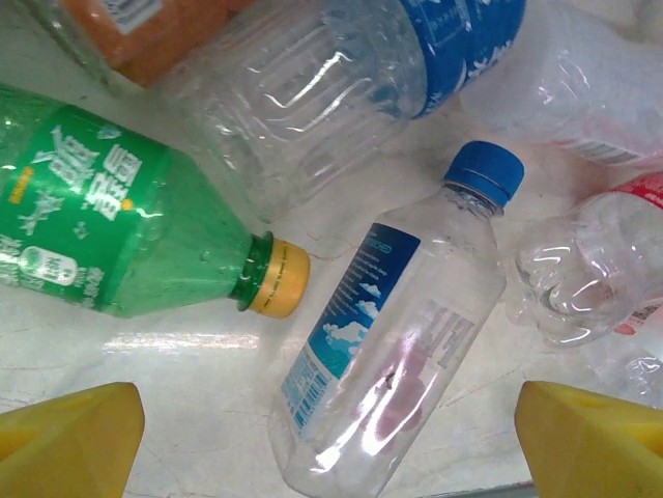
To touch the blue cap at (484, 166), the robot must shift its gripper 7 centimeters right, 3 centimeters up and 10 centimeters forward.
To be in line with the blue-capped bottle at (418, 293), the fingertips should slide 3 centimeters right.
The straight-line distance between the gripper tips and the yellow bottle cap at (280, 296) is 6 centimeters.
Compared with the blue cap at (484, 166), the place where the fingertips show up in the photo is lower.
